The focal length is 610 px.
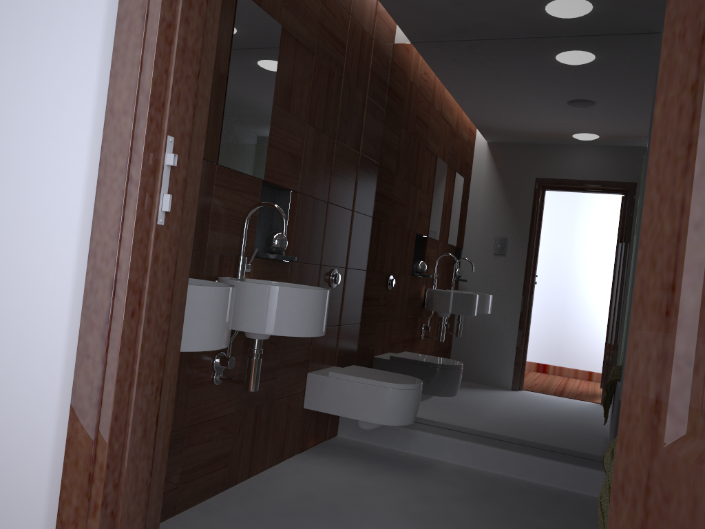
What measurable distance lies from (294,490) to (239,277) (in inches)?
37.8

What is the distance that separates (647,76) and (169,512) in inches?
117

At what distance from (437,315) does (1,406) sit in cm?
263

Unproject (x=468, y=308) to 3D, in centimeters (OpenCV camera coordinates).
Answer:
(64, 24, 339)

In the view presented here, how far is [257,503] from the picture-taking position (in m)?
2.39

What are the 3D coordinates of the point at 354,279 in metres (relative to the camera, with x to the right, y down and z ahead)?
(0.01, 0.09, 3.47)

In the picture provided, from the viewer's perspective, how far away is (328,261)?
3.14m

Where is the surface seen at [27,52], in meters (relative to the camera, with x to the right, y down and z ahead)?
(-0.58, -0.37, 1.08)

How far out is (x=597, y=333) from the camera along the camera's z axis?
10.3 ft

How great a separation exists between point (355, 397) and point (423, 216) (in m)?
1.15

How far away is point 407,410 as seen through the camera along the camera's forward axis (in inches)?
115

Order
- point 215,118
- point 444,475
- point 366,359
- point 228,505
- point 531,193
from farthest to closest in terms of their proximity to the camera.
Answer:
point 366,359, point 531,193, point 444,475, point 228,505, point 215,118

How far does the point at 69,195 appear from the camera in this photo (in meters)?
1.02

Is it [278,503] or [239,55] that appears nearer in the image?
[239,55]

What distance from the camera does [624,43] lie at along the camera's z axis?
3148mm

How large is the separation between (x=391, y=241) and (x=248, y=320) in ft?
5.46

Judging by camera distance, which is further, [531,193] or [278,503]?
[531,193]

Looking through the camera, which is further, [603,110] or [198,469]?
[603,110]

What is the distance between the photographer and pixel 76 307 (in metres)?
1.00

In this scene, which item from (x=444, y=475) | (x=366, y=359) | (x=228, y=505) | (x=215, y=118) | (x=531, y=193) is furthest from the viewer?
(x=366, y=359)

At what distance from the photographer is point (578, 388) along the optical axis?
3.15 meters

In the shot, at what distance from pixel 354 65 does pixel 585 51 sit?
122 cm

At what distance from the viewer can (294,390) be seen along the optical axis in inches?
116
